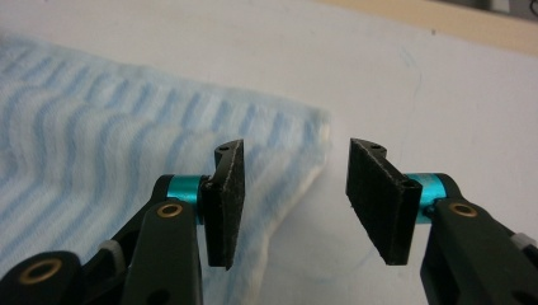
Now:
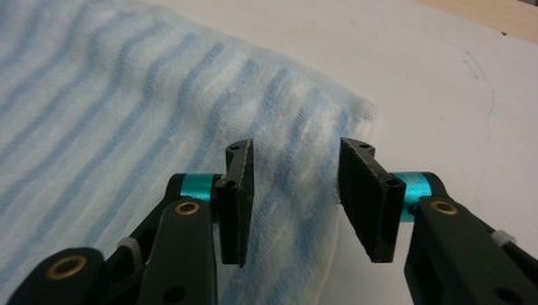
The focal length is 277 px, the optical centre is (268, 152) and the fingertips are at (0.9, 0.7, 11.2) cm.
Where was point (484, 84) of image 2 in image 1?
[414, 70]
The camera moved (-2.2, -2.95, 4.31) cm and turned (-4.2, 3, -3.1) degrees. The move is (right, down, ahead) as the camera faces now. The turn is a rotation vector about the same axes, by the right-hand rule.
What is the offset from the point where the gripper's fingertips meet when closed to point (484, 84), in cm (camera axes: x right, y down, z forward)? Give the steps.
Same point in image 1: (414, 70)
Lens distortion: small
Without the rotation = (414, 70) rotated by (4.2, -3, 3.1) degrees = (404, 58)
Shift in x = 404 - 484 = -80 px
Pixels from centre = 404 - 268 = 136 px
Depth = (focal length · move right - pixels from centre · move ahead) / shift = (277 · (-2.2) - 136 · 4.31) / (-80) = (-609.4 - 586.16) / (-80) = -1195.56 / (-80) = 14.9 cm
Right of the camera = (x - centre x) · depth / focal length = (484 - 268) · 14.9 / 277 = 11.6 cm
Down from the camera = (y - centre y) · depth / focal length = (84 - 152) · 14.9 / 277 = -3.7 cm
From the fingertips = (right, down, depth) - fingertips = (11.6, -3.7, 14.9) - (0.9, 0.7, 11.2) = (10.7, -4.4, 3.7) cm
Between the fingers? no
